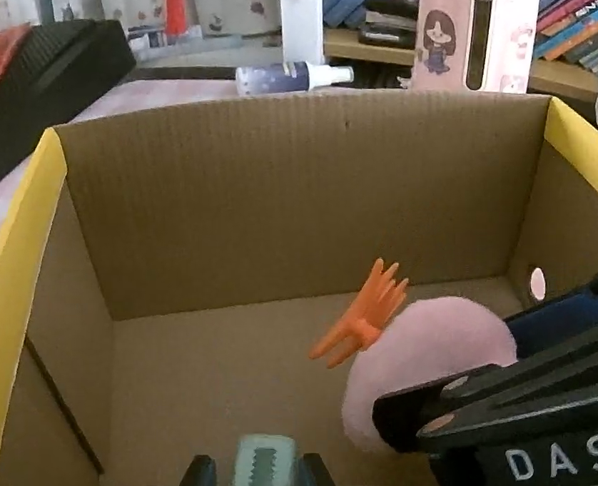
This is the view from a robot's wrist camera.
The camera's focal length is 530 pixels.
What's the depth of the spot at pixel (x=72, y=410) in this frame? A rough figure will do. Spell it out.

eighteen centimetres

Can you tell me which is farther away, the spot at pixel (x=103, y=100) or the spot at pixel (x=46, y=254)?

the spot at pixel (x=103, y=100)

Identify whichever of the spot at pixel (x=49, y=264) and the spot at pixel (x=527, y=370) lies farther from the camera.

the spot at pixel (x=49, y=264)

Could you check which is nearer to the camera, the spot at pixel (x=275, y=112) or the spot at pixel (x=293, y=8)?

the spot at pixel (x=275, y=112)

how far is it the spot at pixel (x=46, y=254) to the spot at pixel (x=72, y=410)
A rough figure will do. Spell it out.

six centimetres

